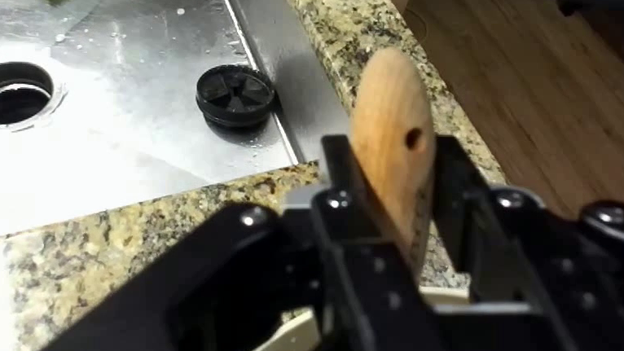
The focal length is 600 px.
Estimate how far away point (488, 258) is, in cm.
12.7
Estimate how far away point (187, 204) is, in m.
0.406
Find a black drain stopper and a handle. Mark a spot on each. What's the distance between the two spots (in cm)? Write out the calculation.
Black drain stopper: at (234, 87), depth ≈ 64.9 cm
Handle: at (393, 128), depth ≈ 15.4 cm
Difference in the image plane ≈ 9.3 cm
Depth difference = 64.9 − 15.4 = 49.5 cm
Total distance = √(difference in the image plane² + depth difference²) = √(9.3² + 49.5²) = 50.4 cm
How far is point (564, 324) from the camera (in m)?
0.089
